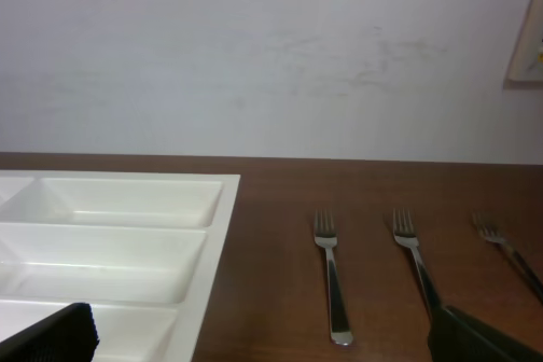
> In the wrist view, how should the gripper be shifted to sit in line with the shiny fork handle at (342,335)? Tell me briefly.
I'd say 0.069 metres to the right and 0.160 metres down.
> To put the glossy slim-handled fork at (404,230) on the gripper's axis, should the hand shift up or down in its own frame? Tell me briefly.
You'd move down.
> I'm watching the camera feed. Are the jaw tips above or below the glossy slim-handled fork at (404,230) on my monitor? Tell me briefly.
The jaw tips appear below the glossy slim-handled fork at (404,230) in the picture.
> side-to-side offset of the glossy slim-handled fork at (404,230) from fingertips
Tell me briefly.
Close to 0.177 metres to the right.
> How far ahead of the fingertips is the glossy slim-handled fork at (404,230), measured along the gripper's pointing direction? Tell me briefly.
0.301 metres from the fingertips.
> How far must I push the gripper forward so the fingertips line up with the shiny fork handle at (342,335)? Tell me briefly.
0.146 metres ahead.
